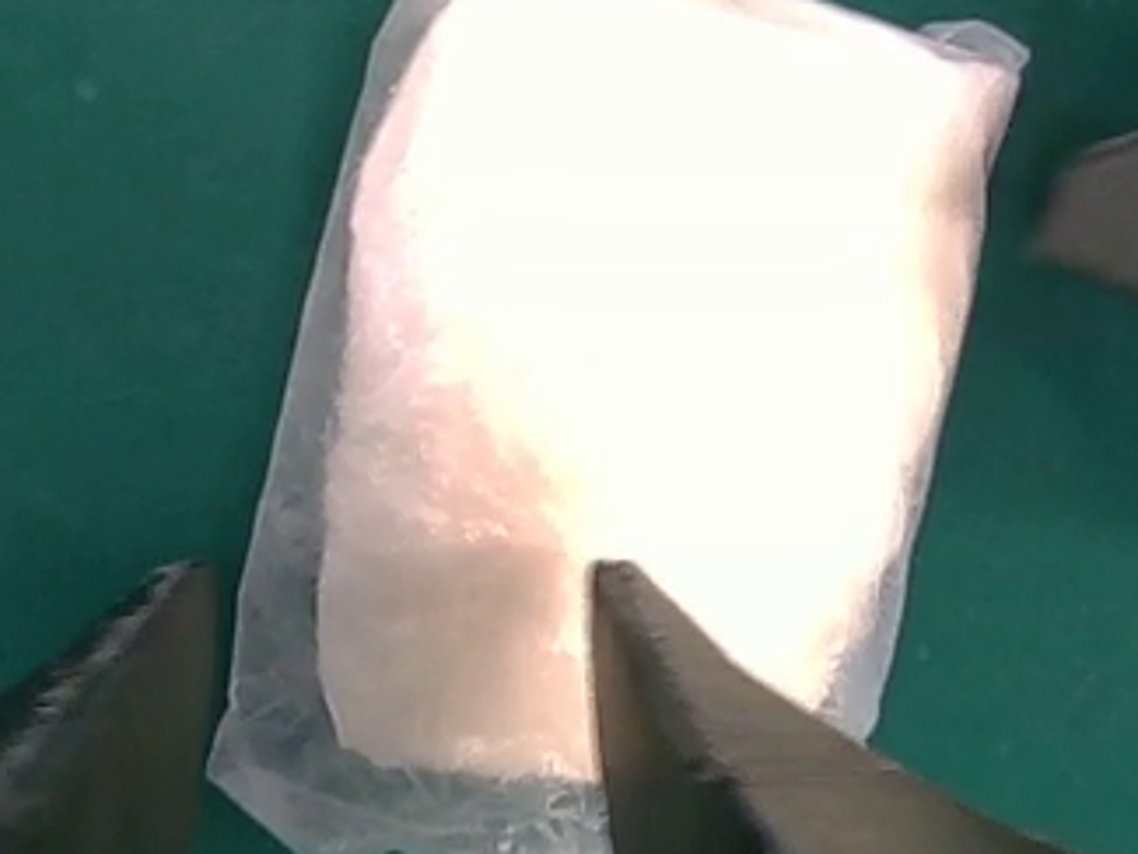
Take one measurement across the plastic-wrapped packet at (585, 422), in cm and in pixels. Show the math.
Real size ≈ 8.7 cm
Edges: (294, 358), (923, 498)
Size in pixels = √((923 - 294)² + (498 - 358)²) = 644 px
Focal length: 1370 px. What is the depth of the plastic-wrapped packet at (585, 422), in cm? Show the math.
Distance = focal length · real size / size in pixels = 1370 · 8.7 / 644 = 18.5 cm
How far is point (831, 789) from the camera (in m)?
0.086
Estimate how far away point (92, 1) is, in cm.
16.8
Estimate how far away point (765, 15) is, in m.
0.175
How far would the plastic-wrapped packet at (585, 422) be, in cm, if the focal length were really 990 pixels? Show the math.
Distance = focal length · real size / size in pixels = 990 · 8.7 / 644 = 13.4 cm
